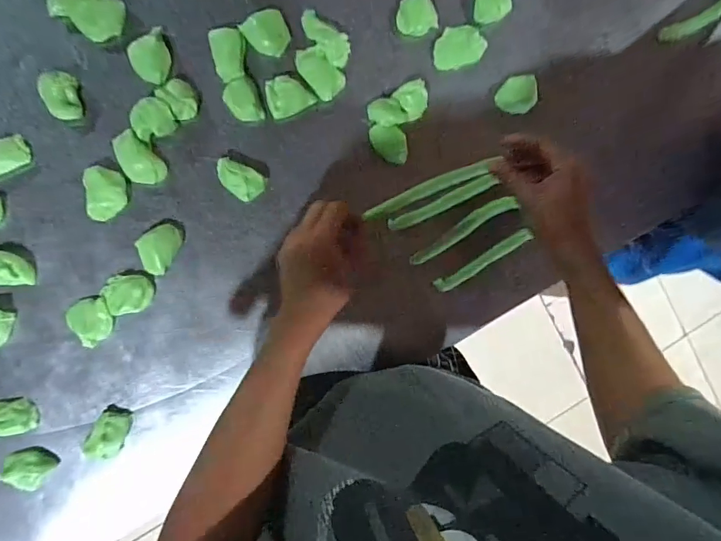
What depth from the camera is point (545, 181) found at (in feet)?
1.519

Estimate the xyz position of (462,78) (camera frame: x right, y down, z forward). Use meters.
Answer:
(0.124, -0.231, 0.560)

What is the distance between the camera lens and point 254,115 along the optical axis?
0.509 m

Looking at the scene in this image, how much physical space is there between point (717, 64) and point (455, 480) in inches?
25.55

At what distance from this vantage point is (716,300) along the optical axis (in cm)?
141.2

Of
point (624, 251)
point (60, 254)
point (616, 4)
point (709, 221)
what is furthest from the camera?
point (624, 251)

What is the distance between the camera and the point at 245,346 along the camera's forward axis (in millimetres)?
518

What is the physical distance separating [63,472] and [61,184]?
1.036ft

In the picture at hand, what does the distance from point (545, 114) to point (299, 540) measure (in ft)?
1.782

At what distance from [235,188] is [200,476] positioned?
0.297 meters

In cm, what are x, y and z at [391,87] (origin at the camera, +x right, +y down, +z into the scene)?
(3.6, -21.5, 54.5)

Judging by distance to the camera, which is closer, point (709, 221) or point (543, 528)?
point (543, 528)

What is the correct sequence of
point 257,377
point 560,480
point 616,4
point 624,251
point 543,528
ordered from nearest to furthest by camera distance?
1. point 543,528
2. point 560,480
3. point 257,377
4. point 616,4
5. point 624,251

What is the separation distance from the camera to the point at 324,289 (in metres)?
0.436

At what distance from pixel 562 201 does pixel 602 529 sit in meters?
0.306

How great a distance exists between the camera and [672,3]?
57.5 centimetres

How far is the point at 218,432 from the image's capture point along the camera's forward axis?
0.373 metres

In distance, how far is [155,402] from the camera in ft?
1.627

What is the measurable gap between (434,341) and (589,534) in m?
0.328

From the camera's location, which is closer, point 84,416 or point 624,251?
point 84,416

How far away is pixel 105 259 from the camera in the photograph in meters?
0.493

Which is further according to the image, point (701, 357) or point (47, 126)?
point (701, 357)

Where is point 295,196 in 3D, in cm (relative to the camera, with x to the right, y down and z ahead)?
(-7.7, -8.5, 53.7)
